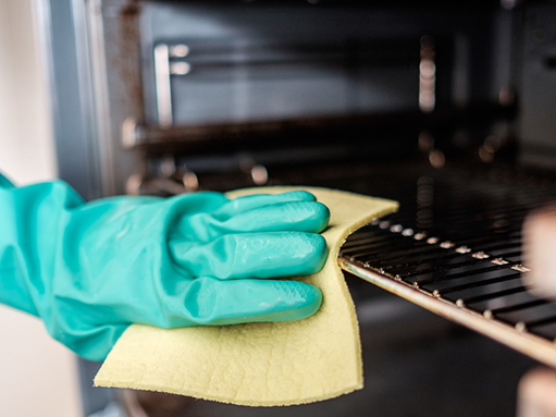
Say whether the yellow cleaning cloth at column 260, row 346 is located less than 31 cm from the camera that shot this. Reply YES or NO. NO
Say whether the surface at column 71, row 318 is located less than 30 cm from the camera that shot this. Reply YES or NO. NO
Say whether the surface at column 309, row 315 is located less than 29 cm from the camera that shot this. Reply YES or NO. NO
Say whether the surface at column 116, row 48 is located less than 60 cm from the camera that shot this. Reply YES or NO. NO
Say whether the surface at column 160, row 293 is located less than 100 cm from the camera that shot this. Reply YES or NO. YES
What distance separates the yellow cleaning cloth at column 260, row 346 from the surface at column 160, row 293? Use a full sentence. Measured in 3D, the distance from the yellow cleaning cloth at column 260, row 346 to the surface at column 160, row 293 is 0.064 m.
